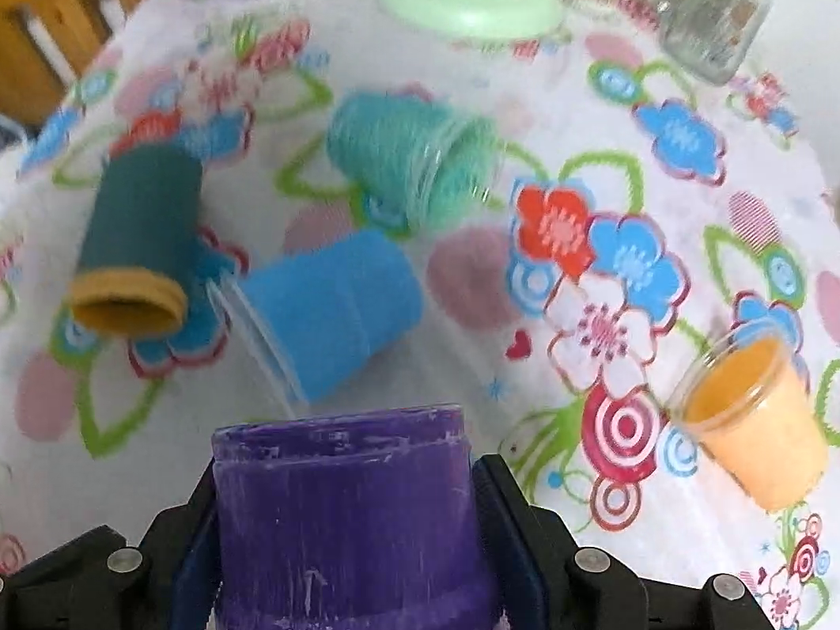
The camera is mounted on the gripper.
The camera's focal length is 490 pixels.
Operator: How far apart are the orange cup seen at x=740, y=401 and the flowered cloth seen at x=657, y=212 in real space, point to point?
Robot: 15.4cm
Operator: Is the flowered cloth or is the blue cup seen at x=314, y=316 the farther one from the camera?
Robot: the flowered cloth
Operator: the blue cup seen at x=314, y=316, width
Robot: 5.7cm
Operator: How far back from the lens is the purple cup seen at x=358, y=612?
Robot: 6.6cm
